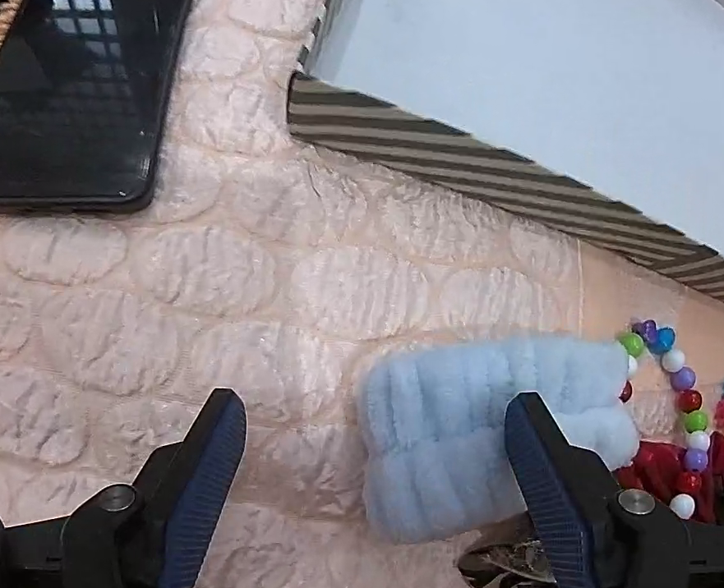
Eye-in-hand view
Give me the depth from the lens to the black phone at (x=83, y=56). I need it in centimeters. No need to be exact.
The depth is 14 cm.
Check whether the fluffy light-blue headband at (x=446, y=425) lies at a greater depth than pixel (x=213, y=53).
Nope
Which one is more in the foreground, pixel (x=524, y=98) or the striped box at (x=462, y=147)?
The striped box at (x=462, y=147), it seems.
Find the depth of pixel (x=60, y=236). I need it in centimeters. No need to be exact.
Looks like 14 cm.
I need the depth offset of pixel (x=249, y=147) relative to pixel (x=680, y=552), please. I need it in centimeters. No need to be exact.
Pixel (x=249, y=147) sits 10 cm further back.
